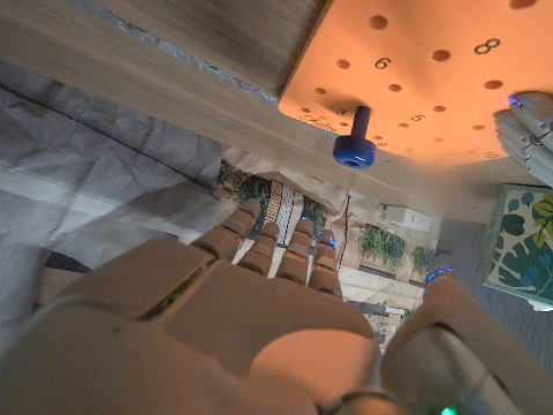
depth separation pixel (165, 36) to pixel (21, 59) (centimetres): 14.1
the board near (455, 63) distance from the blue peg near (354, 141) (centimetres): 7.6
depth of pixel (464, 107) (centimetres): 16.5
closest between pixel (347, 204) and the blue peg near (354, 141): blue peg near (354, 141)
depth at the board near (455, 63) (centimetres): 13.2
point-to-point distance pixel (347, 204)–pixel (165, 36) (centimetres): 55.2
